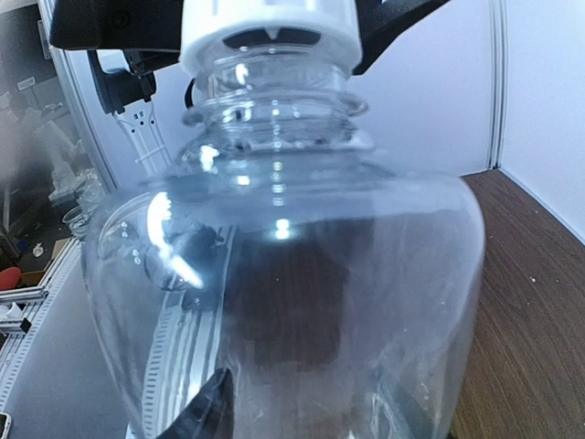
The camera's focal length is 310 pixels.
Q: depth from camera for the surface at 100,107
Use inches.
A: 22.9 inches
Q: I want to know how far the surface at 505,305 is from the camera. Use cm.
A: 38.6 centimeters
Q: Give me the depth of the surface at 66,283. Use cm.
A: 61.7 centimeters
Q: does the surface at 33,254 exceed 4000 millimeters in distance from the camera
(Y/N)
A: N
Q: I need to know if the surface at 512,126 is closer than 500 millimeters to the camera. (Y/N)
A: N
